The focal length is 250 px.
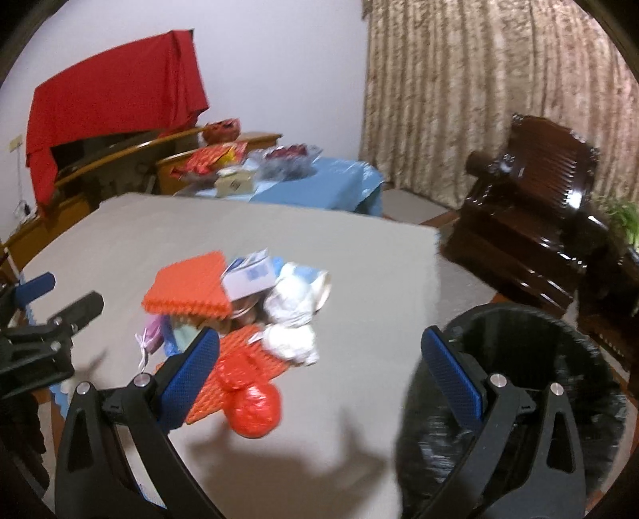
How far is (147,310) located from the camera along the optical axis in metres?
0.192

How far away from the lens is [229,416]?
175 millimetres

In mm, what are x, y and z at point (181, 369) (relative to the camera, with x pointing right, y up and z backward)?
(-51, -40, -73)

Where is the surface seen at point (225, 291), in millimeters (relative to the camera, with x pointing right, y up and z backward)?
(-102, -31, -247)

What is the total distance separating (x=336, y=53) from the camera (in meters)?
1.679

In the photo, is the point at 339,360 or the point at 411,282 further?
the point at 411,282

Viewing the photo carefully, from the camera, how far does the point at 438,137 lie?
1.750 meters

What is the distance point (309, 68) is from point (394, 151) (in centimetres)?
113.5

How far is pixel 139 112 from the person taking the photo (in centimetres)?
90.4

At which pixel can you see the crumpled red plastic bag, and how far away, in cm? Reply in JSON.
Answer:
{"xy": [251, 403], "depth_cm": 17.6}

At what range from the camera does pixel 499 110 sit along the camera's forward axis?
119.2 cm

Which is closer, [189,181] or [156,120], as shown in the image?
[189,181]

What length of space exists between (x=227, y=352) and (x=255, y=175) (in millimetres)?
590

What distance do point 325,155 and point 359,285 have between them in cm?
217.3

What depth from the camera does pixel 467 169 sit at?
100.6 centimetres

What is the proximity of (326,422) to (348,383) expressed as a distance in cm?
5.1

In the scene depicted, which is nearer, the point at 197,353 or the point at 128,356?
the point at 197,353

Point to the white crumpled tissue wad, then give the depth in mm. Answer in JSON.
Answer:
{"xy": [292, 323], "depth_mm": 252}

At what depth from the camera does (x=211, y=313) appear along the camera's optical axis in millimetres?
224

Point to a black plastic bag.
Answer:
[558,359]
